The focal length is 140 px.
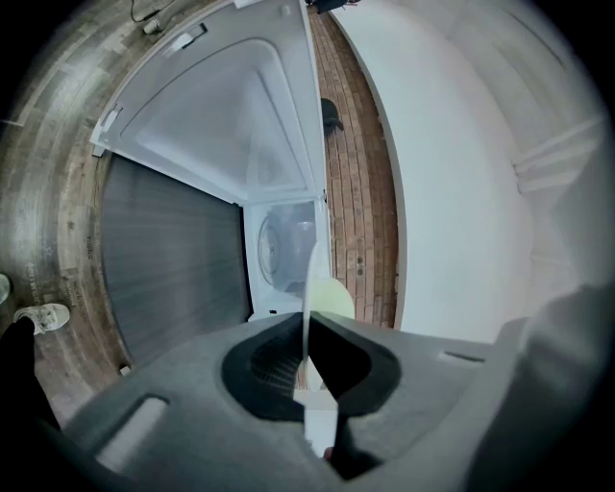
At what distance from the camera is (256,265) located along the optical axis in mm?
407

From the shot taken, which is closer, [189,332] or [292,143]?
[292,143]

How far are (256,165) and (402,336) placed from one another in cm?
26.6

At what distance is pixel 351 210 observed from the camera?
831mm

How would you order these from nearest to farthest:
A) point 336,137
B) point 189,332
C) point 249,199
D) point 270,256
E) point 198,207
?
1. point 189,332
2. point 198,207
3. point 249,199
4. point 270,256
5. point 336,137

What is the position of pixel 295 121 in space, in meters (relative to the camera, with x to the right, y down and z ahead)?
(-0.013, -0.129, 0.125)

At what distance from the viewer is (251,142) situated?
0.153 metres

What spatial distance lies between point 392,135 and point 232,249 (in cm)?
98.0

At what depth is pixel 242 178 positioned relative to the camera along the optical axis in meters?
0.244

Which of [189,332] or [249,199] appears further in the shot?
[249,199]

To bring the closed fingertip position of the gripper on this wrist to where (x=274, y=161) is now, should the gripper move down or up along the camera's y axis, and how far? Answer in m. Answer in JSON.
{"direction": "up", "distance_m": 0.182}

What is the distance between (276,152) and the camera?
0.181 meters

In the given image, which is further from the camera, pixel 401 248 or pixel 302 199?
pixel 401 248

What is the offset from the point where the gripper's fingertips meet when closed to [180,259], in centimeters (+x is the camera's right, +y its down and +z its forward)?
(-23.4, -2.6, 9.8)

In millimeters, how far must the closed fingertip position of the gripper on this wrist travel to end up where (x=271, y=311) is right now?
353

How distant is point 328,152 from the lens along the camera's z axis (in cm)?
82.8

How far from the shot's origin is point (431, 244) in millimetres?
654

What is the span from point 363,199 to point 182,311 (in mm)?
923

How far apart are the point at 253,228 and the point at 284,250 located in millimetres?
223

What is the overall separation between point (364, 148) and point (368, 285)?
875mm

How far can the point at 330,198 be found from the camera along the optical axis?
2.767 ft

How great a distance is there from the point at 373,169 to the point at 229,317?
1011 millimetres

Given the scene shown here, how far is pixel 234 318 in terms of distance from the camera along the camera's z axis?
1.130 feet

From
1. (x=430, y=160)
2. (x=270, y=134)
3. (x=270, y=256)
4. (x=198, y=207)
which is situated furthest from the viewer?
(x=430, y=160)

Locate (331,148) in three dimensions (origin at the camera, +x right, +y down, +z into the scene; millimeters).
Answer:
(150, -616, 824)

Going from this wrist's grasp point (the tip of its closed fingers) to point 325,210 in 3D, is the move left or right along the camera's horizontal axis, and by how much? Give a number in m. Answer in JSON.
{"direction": "right", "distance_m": 0.038}

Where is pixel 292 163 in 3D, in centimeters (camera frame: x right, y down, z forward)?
(-2.4, -13.0, 21.5)
